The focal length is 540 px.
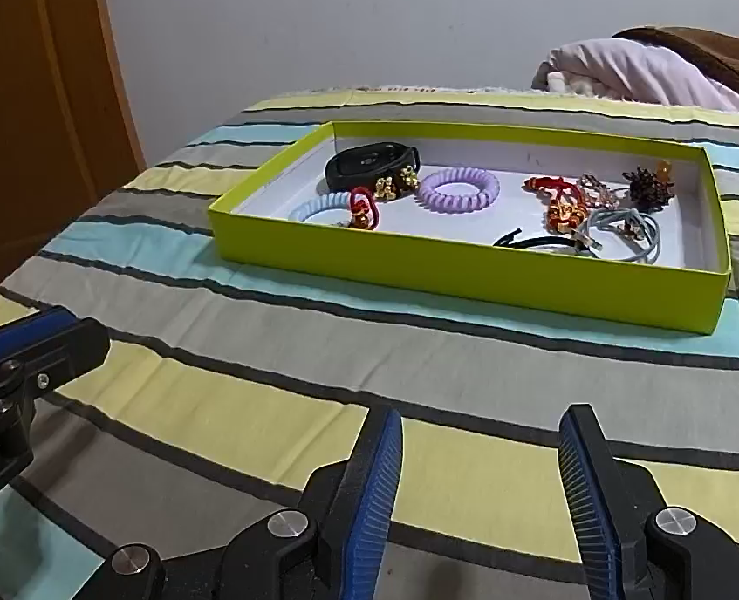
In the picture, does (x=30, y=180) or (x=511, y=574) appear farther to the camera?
(x=30, y=180)

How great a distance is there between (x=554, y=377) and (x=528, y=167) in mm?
194

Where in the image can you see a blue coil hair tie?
(323, 205)

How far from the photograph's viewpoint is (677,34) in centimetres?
62.4

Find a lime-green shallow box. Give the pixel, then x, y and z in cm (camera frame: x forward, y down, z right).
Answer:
(463, 273), at (24.6, -1.2, 4.3)

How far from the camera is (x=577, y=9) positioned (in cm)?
125.8

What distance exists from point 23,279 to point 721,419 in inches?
17.94

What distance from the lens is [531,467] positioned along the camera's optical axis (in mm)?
176

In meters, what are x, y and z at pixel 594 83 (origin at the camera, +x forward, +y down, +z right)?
(0.678, -0.315, 0.314)

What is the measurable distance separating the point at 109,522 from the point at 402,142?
1.039 feet

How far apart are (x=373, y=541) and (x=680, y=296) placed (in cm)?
18.0

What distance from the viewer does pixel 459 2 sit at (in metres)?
1.244

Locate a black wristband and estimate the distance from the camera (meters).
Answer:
[371, 162], 0.385 meters

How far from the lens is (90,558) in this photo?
168 millimetres

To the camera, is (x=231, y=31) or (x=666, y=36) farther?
(x=231, y=31)

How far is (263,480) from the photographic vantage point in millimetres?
191

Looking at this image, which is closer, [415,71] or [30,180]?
[30,180]

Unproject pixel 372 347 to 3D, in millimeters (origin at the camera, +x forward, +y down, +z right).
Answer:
(241, 21, 1)

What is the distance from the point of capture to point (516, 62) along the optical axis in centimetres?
134.8

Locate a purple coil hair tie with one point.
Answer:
(458, 188)

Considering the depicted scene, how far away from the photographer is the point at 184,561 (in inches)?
3.02
